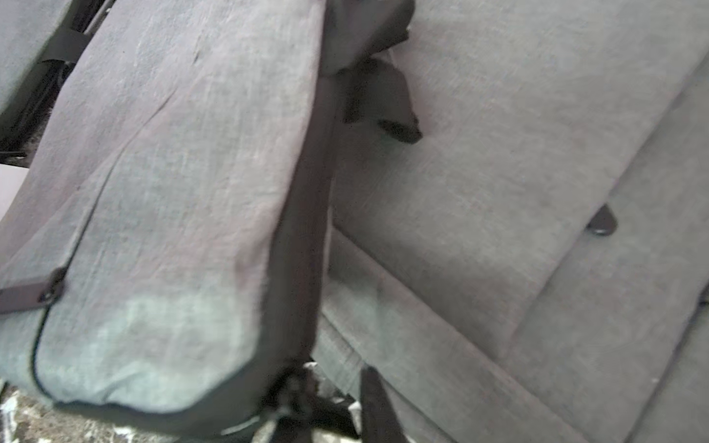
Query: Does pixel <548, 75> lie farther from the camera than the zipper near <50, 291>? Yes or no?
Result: yes
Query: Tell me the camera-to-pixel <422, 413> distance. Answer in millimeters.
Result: approx. 153 mm
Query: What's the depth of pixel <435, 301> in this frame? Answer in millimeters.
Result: approx. 151 mm
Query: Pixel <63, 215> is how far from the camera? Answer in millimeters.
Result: approx. 122 mm
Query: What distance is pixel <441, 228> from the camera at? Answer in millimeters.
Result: approx. 155 mm
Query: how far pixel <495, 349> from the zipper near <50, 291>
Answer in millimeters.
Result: approx. 166 mm
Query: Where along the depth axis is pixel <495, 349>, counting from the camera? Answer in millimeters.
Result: approx. 142 mm
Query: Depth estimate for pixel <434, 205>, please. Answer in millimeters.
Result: approx. 159 mm
